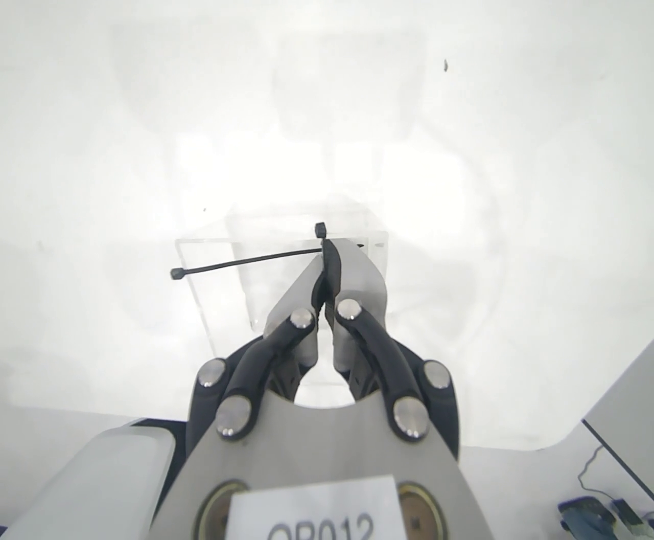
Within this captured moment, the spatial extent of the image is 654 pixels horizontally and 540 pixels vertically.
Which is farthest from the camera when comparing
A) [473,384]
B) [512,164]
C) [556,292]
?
[473,384]

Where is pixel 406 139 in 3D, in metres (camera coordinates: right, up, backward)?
(0.039, 0.060, -0.117)

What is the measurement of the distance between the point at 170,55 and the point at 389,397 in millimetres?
167

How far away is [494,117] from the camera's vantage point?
0.111 metres

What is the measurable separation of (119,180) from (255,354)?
13.7 centimetres

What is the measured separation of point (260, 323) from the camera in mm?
168

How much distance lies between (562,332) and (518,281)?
0.196 feet

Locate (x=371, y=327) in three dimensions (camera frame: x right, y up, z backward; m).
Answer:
(0.013, -0.022, -0.074)

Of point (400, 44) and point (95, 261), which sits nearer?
point (400, 44)

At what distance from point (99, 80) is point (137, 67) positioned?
21 millimetres

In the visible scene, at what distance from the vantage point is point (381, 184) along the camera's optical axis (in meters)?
0.126

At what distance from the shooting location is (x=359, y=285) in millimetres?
82

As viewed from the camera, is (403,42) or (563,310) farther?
(563,310)

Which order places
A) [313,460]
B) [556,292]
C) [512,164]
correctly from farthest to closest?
[556,292] → [512,164] → [313,460]

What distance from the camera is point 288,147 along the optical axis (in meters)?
0.120

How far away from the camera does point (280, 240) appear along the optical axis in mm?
141

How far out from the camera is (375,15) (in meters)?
0.098

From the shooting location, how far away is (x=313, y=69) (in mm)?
106

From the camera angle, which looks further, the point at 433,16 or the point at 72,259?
the point at 72,259

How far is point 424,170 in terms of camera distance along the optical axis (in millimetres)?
122

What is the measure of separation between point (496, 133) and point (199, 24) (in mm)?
147

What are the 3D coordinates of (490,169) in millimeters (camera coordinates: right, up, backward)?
(83, 46, -121)

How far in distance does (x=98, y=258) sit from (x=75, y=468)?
45.1 cm
